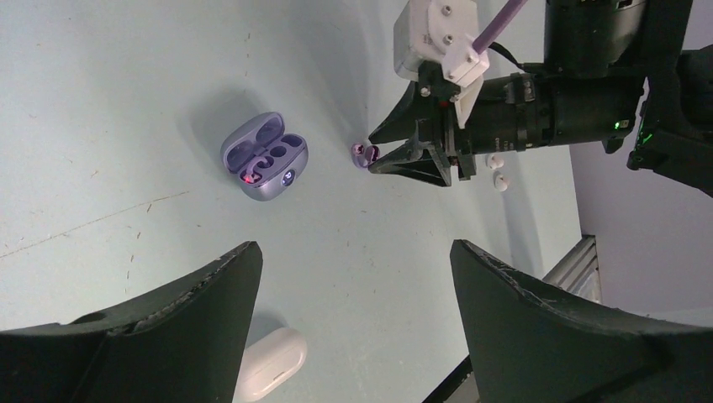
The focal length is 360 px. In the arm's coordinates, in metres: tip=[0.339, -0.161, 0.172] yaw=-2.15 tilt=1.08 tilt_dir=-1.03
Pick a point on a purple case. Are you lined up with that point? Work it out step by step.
Purple case: pixel (258, 138)
Spot straight below the gripper: (221, 236)
Offset right in the picture ≈ 0.020 m
Offset up in the picture ≈ 0.075 m
Picture right, in the arm's axes = (cos(yaw), sin(yaw)) = (cos(-2.15), sin(-2.15)) = (-0.547, -0.837)
Picture up, in the arm's axes = (-sin(yaw), cos(yaw)) = (0.837, -0.547)
Move = offset right × picture right + offset up × picture up = 0.020 × (-0.547, -0.837) + 0.075 × (0.837, -0.547) = (0.052, -0.058) m
New position = tip + move = (0.339, -0.161) + (0.052, -0.058) = (0.391, -0.219) m
Length of the move = √(0.052² + (-0.058)²) = 0.078 m
Lined up (within 0.02 m)? 0.078 ≥ 0.02, so no
